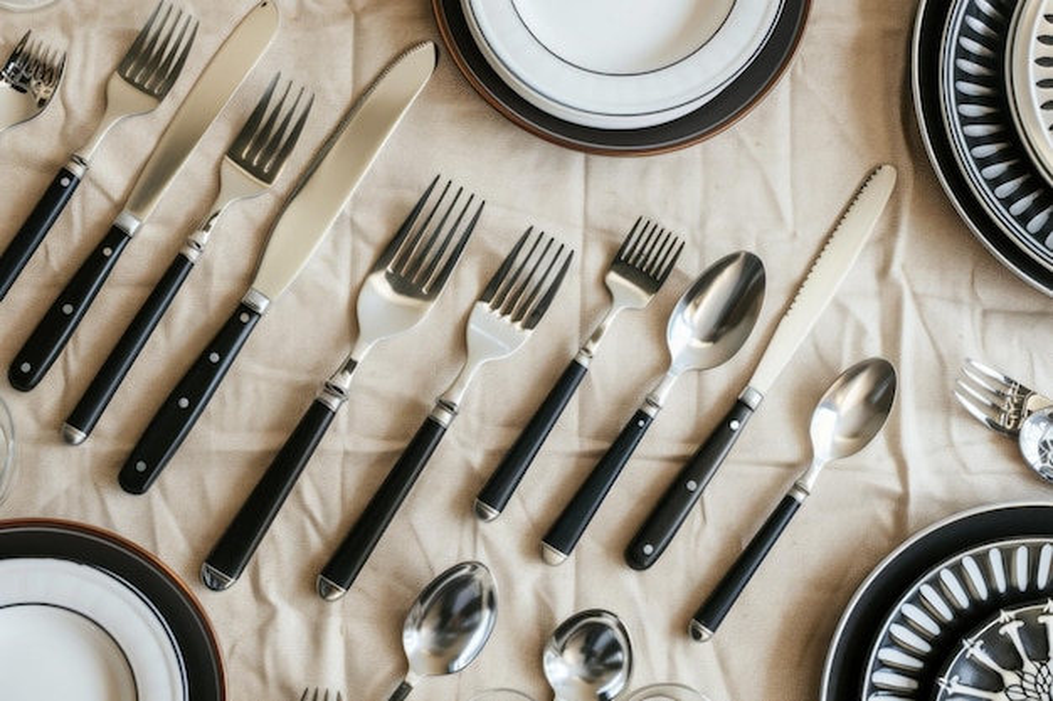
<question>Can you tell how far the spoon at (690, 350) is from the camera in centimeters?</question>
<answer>69.4cm</answer>
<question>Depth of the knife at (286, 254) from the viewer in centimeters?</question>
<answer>67.6cm</answer>
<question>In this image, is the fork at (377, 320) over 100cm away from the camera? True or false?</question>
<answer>false</answer>
